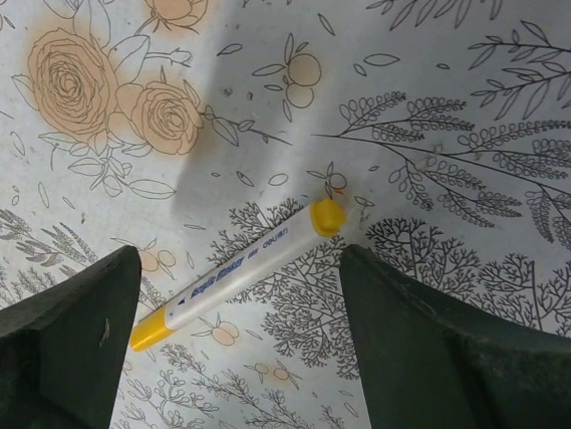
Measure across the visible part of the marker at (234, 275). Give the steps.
True size ~ 1.2 cm
Opposite edges: (226, 262), (243, 289)
Size in pixels = sqrt((243 - 226)**2 + (289 - 262)**2) = 32 px
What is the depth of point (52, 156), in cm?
18.2
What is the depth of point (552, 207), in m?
0.122
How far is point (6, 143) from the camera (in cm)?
18.8
